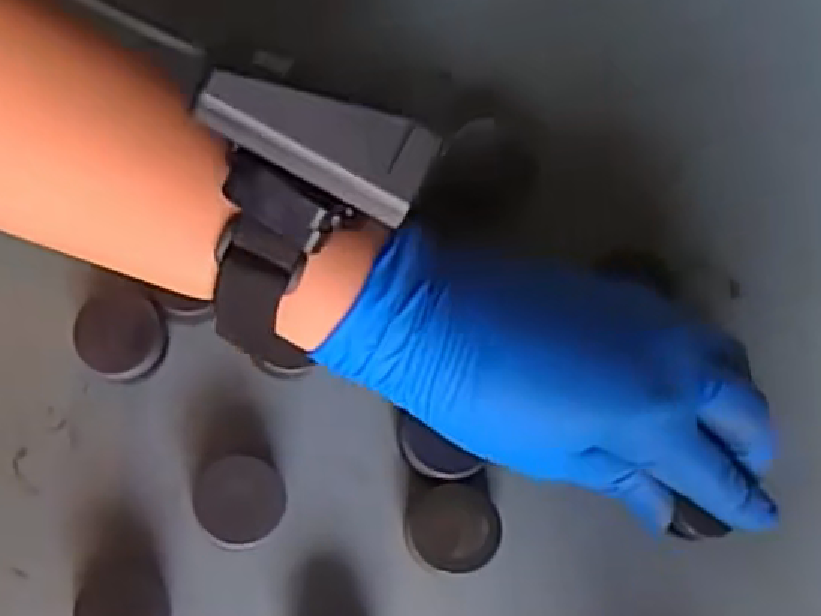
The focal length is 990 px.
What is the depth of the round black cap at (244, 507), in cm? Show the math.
Endpoints: (191, 499), (286, 499)
Real size ≈ 3.4 cm
Size in the image = 286 - 191 = 95 px
Depth = focal length * real size / size in the image = 990 * 3.4 / 95 = 35.4 cm
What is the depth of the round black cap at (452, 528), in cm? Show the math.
Endpoints: (403, 528), (502, 528)
Real size ≈ 3.6 cm
Size in the image = 502 - 403 = 99 px
Depth = focal length * real size / size in the image = 990 * 3.6 / 99 = 36.0 cm
